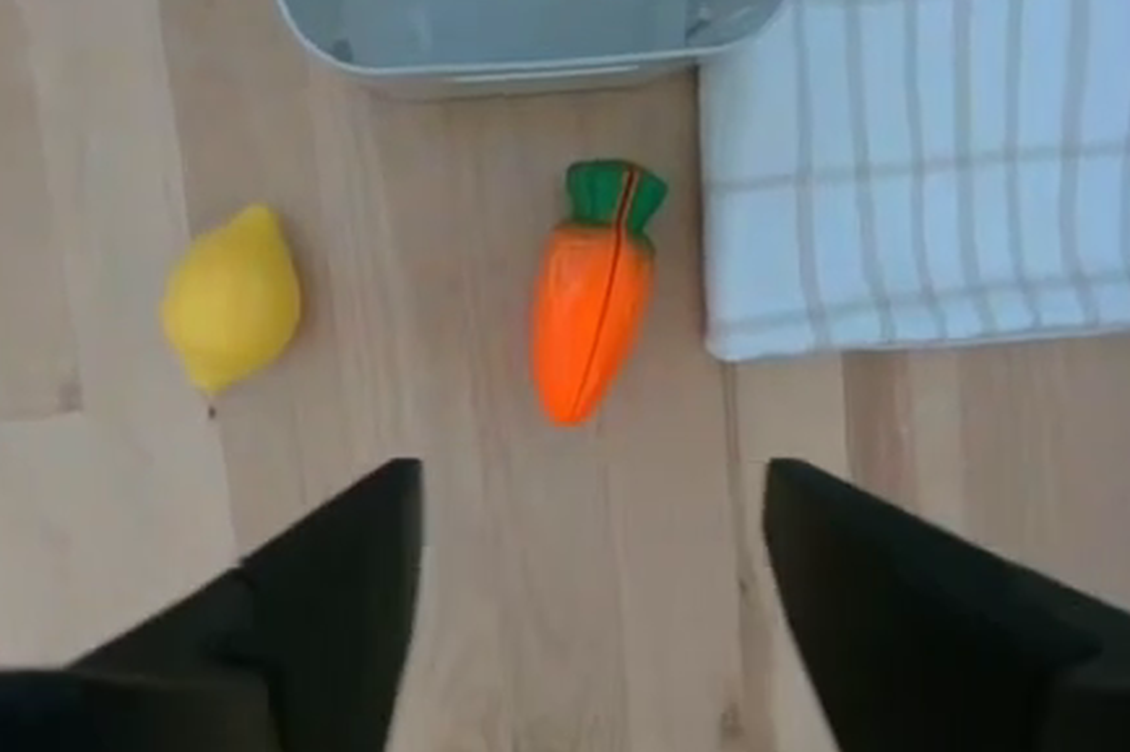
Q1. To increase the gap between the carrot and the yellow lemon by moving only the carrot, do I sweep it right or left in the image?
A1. right

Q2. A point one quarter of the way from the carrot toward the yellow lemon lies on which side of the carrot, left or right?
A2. left

